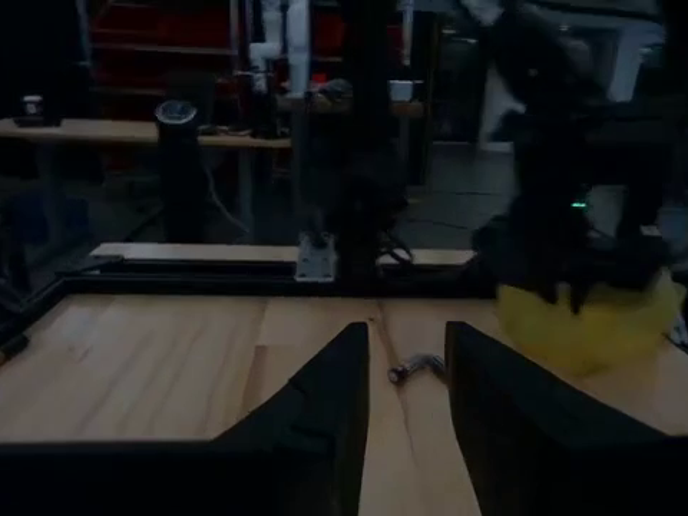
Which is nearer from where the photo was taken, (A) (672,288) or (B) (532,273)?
(B) (532,273)

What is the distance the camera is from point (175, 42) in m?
3.386

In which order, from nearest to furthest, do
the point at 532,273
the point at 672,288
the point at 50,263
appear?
the point at 532,273 → the point at 672,288 → the point at 50,263

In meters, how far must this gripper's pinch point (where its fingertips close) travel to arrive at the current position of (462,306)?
0.489

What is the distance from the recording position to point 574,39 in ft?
1.219

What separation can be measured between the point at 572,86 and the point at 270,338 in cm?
36.7

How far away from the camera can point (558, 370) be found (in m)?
0.451

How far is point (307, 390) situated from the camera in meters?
0.071

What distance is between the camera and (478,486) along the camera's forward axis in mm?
84

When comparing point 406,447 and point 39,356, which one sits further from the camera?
point 39,356

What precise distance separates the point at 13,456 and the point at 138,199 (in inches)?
153.80

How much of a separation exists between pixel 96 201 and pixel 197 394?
3.791 meters

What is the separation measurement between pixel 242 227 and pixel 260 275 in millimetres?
2503

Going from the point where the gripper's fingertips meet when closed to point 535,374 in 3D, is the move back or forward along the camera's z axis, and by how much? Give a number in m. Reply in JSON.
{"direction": "back", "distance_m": 0.034}

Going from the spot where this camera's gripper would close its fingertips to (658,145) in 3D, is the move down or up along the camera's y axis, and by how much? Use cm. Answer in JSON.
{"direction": "up", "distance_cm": 10.5}

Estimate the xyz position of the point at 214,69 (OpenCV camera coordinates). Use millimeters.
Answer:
(-944, -1377, 3444)

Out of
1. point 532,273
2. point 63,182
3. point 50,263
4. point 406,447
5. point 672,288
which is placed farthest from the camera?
point 63,182

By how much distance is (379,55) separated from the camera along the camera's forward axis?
0.525 metres

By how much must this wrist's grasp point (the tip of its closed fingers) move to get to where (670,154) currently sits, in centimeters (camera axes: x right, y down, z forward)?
(23.0, -9.9, 22.7)

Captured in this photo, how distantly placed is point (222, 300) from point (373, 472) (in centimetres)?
31.6

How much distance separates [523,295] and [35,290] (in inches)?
21.36

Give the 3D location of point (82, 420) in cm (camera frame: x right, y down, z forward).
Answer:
(-20.6, 12.8, 37.2)

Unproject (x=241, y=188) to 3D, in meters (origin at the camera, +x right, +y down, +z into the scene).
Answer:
(-0.657, -0.448, 3.037)

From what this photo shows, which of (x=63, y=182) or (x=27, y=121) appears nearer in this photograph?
(x=27, y=121)

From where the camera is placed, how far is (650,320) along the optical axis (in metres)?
0.481

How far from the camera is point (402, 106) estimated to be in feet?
7.913

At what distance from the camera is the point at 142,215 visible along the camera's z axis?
3517 millimetres
